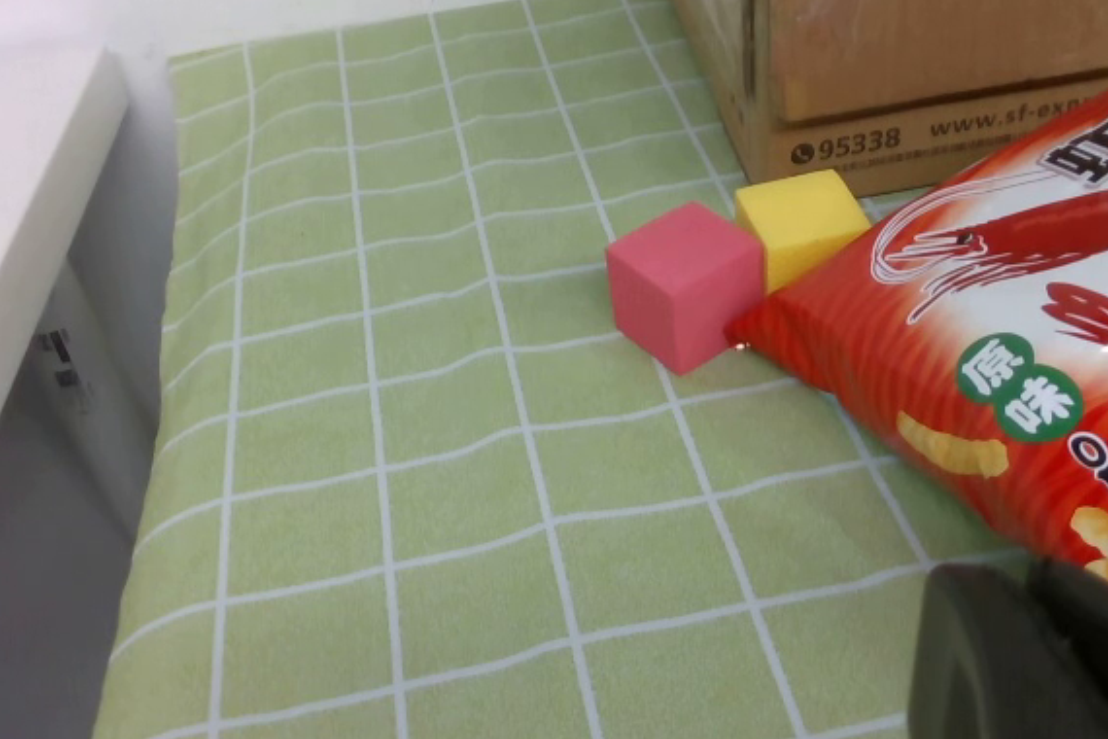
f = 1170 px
How wide does the hand have to open to take the yellow cube @ [801, 224], in centimetres? Just the number. -> 3.6
What's the as-the-crow-flies distance from the pink cube @ [681, 279] to the yellow cube @ [801, 224], in centimetres? Just the number. -> 4.7
Order the pink cube @ [681, 279] and the red bag by distance to the camera: which is closest? -> red bag
